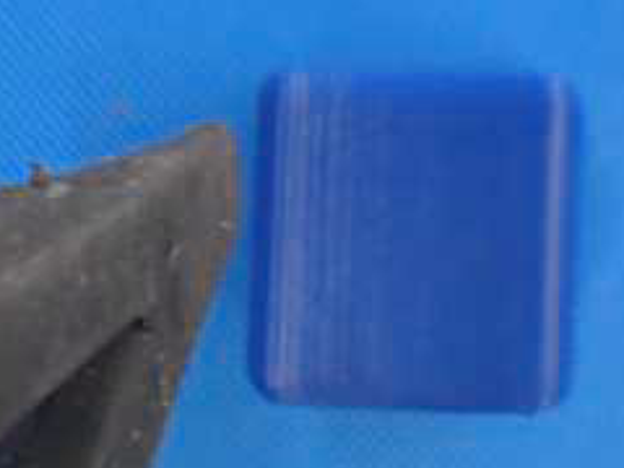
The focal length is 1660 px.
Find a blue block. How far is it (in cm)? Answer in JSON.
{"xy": [417, 245], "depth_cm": 20.1}
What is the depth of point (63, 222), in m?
0.128
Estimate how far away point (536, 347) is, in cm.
20.2
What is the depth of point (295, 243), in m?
0.202
